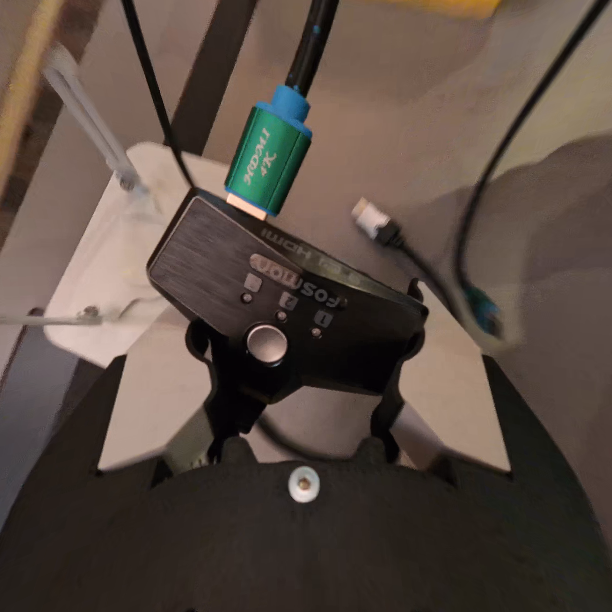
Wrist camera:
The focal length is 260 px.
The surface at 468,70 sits 0.255 meters from the camera.
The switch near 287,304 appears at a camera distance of 0.086 meters.
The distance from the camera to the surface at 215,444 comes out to 0.077 meters.
